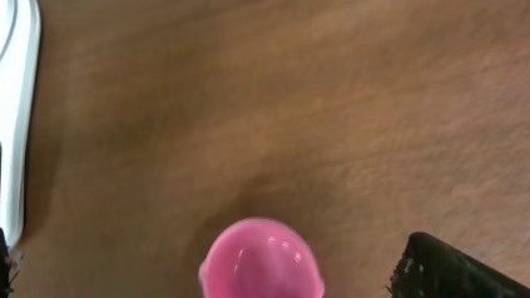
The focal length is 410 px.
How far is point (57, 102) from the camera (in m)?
0.27
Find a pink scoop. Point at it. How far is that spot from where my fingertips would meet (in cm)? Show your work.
Where the fingertips would meet: pixel (207, 250), depth ≈ 9.5 cm
Pink scoop: pixel (259, 276), depth ≈ 17.3 cm
Ahead = object depth - fingertip depth = 17.3 - 9.5 = 7.8 cm
Right of the fingertips ≈ 2.2 cm
Down from the fingertips ≈ 4.0 cm
Distance = sqrt(ahead^2 + right^2 + down^2) = sqrt(7.8^2 + 2.2^2 + 4.0^2) = 9.0 cm
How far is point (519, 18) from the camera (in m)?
0.18
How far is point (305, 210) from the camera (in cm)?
18.4
